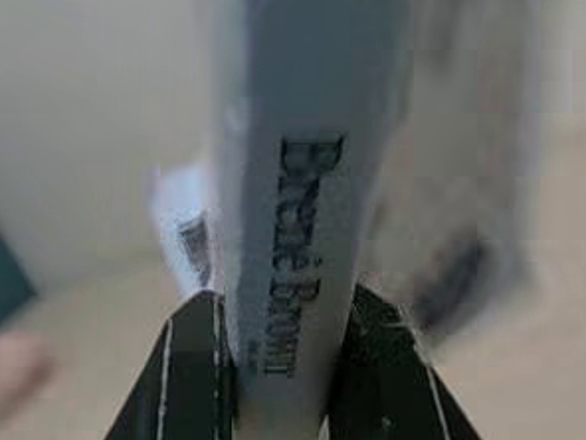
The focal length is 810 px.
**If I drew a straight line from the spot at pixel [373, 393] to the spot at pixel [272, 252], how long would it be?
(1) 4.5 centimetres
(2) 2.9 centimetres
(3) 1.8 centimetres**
3

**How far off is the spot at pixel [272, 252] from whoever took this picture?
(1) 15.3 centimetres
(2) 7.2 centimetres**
2

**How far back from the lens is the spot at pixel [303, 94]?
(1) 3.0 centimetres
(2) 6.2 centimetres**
2

